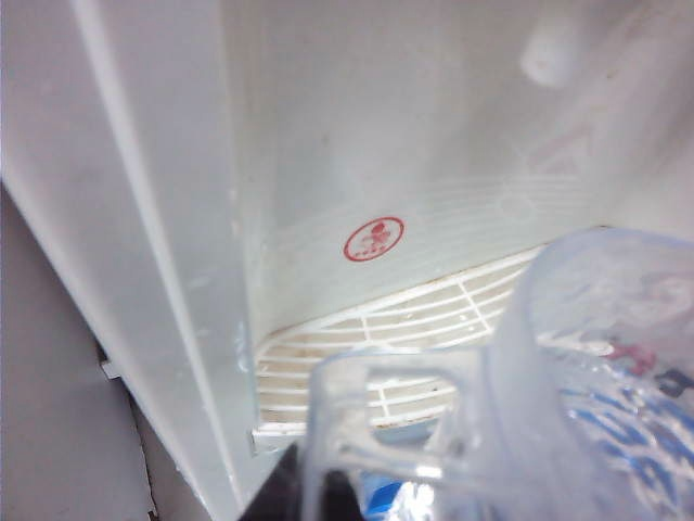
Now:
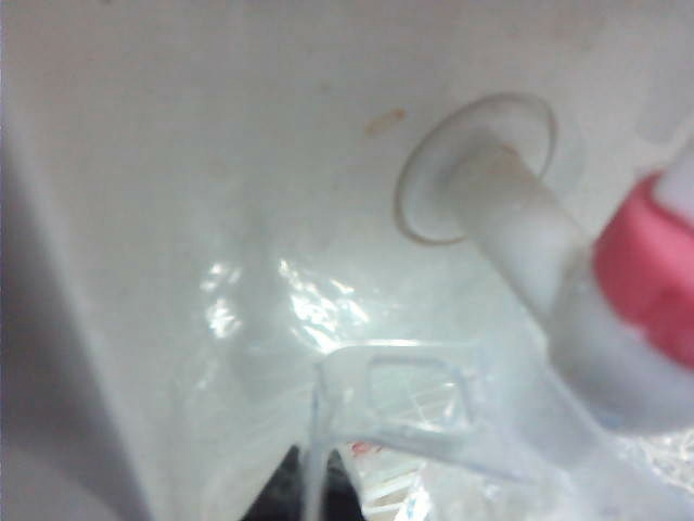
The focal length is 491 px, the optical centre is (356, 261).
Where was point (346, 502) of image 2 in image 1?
on the gripper
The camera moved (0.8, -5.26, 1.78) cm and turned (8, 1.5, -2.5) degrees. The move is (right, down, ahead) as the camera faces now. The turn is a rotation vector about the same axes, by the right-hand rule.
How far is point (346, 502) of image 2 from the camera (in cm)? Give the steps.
In image 1: it moves with the camera, so can't triangulate
Estimated depth: about 8.1 cm
